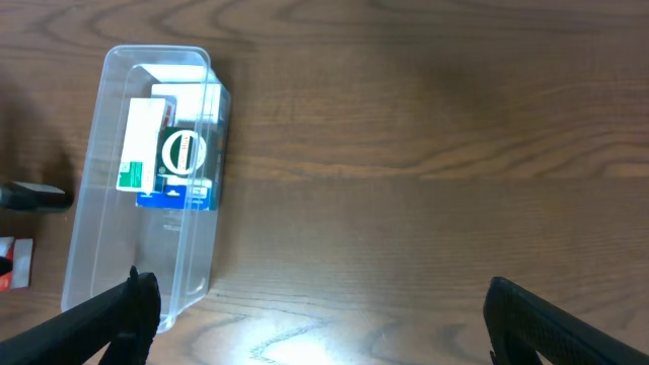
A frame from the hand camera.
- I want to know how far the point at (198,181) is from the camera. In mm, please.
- 406 mm.
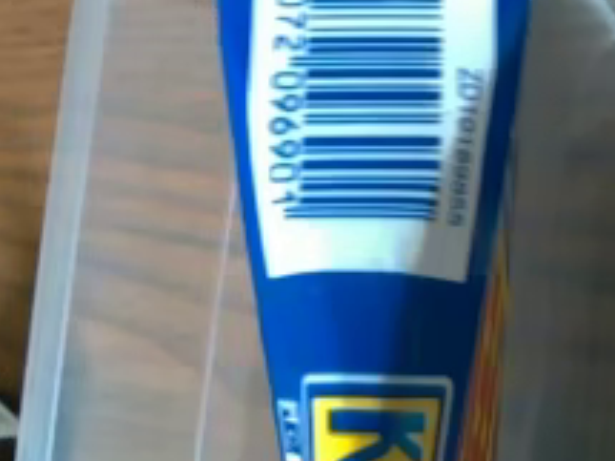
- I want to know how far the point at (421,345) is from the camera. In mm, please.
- 66 mm.
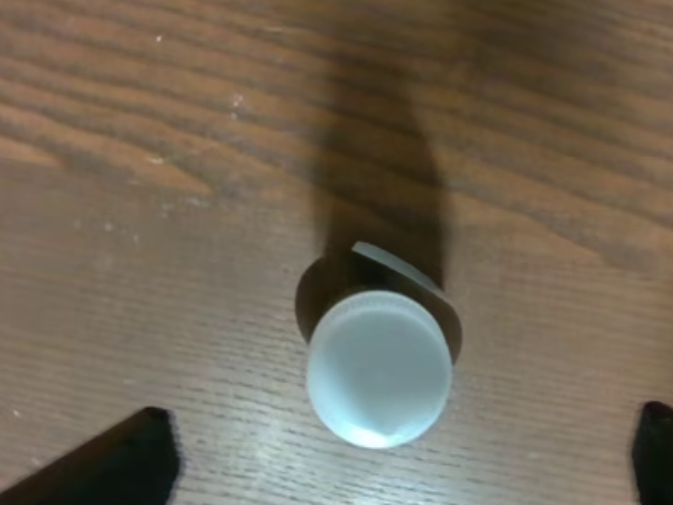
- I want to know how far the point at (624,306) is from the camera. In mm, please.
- 207 mm.
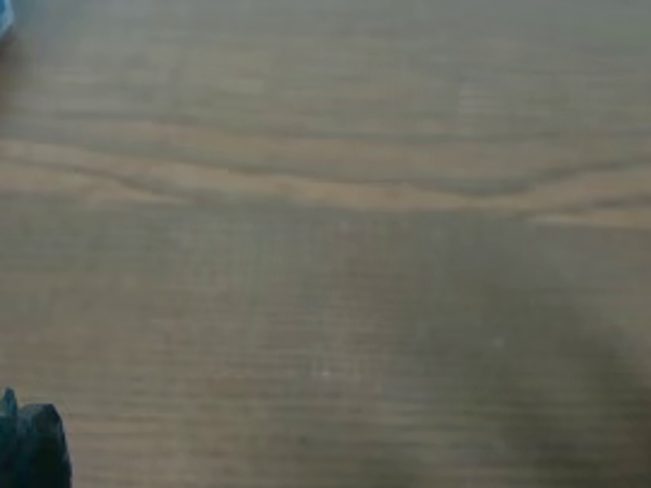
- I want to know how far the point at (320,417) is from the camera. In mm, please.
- 263 mm.
